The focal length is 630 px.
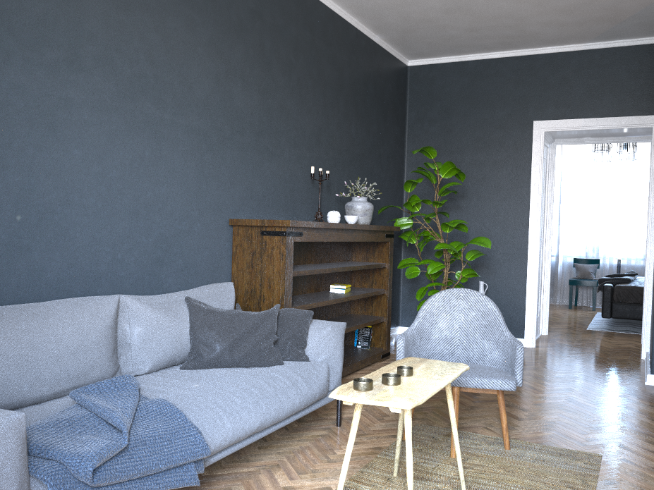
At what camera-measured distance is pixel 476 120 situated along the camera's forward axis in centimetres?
653

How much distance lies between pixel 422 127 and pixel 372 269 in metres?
2.04

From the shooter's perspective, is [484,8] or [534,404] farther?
[484,8]

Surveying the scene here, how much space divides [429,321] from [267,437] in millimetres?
1076

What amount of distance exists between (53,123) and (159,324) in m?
1.02

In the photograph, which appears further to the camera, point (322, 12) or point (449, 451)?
point (322, 12)

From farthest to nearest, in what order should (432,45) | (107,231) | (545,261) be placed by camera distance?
1. (545,261)
2. (432,45)
3. (107,231)

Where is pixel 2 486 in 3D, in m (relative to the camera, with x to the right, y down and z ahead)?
(-0.85, 0.64, 1.65)

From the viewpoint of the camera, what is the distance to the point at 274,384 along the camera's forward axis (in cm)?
294

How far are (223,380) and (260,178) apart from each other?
6.02ft

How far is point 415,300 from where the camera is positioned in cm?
684

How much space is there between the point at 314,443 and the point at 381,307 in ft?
7.82

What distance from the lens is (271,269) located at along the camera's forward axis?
3914mm

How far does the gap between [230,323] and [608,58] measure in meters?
4.79

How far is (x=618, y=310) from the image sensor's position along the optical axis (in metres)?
7.48

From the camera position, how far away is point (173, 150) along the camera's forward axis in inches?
140

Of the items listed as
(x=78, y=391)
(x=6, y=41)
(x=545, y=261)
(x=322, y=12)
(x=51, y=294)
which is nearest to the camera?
(x=78, y=391)

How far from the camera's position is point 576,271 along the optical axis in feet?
33.2

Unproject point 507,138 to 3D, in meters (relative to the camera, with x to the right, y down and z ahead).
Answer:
(1.85, -1.09, 6.39)

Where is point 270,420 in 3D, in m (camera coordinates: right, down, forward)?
(-0.25, 0.77, 2.73)

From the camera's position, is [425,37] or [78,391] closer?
[78,391]

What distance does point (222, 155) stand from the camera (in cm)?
396

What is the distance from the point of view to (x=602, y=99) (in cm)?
598
